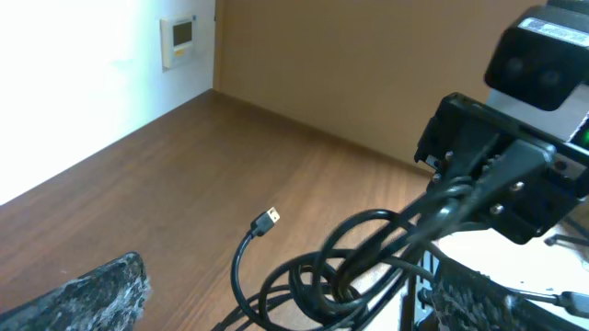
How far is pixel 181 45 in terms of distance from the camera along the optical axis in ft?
2.677

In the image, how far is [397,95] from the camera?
844mm

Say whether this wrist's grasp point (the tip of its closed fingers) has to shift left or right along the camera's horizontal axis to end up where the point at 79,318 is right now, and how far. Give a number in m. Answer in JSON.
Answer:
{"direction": "left", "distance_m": 0.047}

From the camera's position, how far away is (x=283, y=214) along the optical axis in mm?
658

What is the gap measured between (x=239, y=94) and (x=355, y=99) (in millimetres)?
401

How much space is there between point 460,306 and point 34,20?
668 millimetres

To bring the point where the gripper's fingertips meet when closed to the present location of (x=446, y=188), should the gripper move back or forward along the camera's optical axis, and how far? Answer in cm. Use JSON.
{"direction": "forward", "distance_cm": 6.9}

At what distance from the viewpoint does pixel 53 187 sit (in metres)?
0.588

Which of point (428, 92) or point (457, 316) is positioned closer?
point (457, 316)

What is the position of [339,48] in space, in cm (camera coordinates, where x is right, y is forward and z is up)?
(12.4, 84.0, 33.2)

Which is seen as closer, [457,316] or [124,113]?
[457,316]

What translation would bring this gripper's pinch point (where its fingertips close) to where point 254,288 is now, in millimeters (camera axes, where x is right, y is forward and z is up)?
(-69, 416, -176)

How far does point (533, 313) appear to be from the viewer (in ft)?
0.202

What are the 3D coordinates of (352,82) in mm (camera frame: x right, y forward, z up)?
(169, 872, 245)

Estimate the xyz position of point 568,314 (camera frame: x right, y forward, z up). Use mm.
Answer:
(310, 337, -169)

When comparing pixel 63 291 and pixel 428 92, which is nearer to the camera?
pixel 63 291

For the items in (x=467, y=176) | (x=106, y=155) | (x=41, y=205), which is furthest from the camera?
(x=106, y=155)

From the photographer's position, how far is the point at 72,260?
1.585ft

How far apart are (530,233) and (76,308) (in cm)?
24.0

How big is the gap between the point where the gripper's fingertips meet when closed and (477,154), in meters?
0.142

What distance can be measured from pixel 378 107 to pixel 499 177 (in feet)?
2.452

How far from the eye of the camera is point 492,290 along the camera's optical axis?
0.071 metres

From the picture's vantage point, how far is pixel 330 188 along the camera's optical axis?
2.502 ft

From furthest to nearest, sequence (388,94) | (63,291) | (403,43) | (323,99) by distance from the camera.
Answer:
(323,99) > (388,94) > (403,43) > (63,291)

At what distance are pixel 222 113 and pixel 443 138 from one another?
0.806m

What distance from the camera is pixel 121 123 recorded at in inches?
28.44

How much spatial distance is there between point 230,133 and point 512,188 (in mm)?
757
